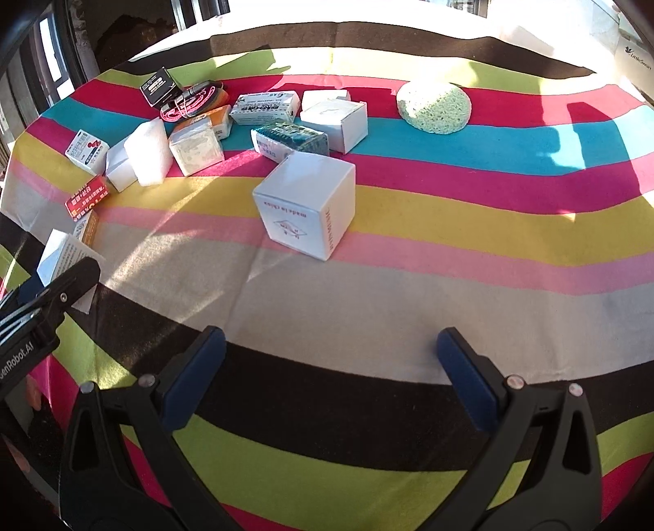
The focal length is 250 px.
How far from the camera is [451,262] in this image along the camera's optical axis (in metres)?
0.14

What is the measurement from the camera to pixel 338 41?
229mm

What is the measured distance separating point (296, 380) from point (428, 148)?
20.7 cm

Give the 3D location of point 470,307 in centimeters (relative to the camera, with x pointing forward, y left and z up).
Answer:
(12.0, -7.6, -2.9)

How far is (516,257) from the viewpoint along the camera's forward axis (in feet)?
0.44

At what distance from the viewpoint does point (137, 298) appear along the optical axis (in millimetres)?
135

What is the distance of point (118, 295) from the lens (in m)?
0.14

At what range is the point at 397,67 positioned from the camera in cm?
23.1

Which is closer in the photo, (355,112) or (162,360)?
(162,360)

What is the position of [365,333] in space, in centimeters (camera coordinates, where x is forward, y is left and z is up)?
(11.8, -1.6, -3.9)

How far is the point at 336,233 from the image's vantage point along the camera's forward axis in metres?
0.14

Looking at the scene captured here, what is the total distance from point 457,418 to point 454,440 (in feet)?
0.04

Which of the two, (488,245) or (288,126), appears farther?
(288,126)

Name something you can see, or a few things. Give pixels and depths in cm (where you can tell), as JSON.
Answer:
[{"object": "green sponge", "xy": [435, 107], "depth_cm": 20.3}, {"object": "white cube box", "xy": [306, 207], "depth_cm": 11.3}, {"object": "foam block", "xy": [149, 150], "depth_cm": 17.7}, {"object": "small black box", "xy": [157, 85], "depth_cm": 18.8}, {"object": "red packet", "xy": [88, 198]}]

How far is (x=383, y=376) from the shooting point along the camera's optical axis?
105mm

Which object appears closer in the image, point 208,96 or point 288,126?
point 288,126

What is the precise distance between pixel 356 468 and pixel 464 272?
0.12m

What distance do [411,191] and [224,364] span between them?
0.536ft
